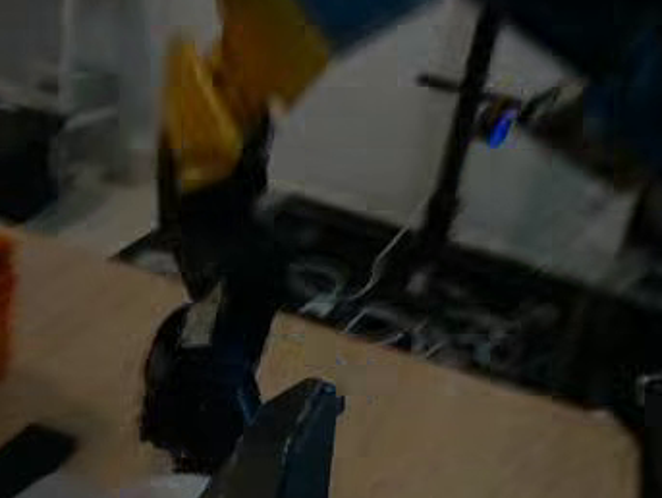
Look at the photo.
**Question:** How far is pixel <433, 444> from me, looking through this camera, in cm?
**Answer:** 41.2 centimetres

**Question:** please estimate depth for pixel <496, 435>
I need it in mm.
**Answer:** 427 millimetres

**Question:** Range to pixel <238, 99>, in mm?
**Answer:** 167 millimetres

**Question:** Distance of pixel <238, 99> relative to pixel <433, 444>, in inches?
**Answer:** 11.4 inches

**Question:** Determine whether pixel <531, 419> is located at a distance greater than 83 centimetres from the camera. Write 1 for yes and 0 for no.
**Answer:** 0

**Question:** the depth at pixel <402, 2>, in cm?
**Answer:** 14.0 centimetres

